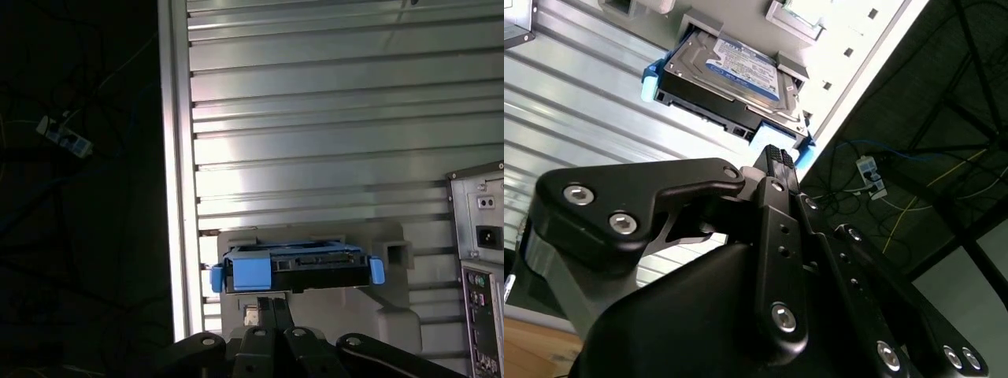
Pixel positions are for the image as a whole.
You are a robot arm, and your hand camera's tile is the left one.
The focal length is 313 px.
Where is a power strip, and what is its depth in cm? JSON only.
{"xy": [64, 136], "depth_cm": 123.0}
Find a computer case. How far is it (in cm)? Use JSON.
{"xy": [476, 251], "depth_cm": 34.2}
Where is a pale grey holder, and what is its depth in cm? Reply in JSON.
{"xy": [391, 306], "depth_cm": 23.9}
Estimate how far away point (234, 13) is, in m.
0.392
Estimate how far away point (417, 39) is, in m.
0.381
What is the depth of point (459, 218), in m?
0.353
